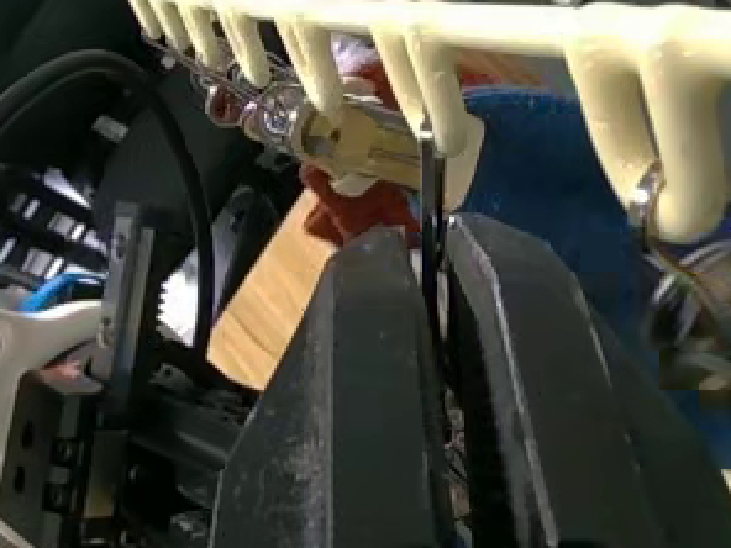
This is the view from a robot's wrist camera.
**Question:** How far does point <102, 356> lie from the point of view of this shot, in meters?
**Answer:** 0.212

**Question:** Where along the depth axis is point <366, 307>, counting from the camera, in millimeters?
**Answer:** 79

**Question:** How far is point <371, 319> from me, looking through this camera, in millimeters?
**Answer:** 77

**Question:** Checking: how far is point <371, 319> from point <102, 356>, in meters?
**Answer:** 0.147

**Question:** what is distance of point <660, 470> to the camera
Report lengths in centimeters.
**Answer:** 6.7

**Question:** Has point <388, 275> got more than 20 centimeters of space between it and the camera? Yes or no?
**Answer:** no

